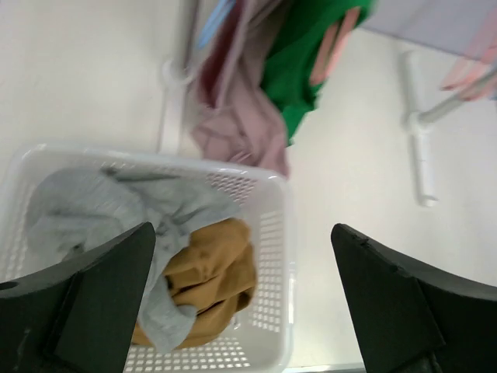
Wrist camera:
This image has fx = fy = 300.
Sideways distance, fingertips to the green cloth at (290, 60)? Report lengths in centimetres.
Right by 5.2 centimetres.
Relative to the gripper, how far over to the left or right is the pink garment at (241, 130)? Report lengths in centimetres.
Left by 1.5 centimetres.
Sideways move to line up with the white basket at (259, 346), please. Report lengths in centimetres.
Right by 1.5 centimetres.
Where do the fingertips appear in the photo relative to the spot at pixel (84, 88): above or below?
Below.
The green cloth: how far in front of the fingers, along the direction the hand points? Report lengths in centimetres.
About 28.9 centimetres.
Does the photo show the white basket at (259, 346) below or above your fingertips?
Below.
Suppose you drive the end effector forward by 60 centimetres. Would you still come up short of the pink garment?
No.
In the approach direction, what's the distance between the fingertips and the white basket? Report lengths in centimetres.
About 1.8 centimetres.
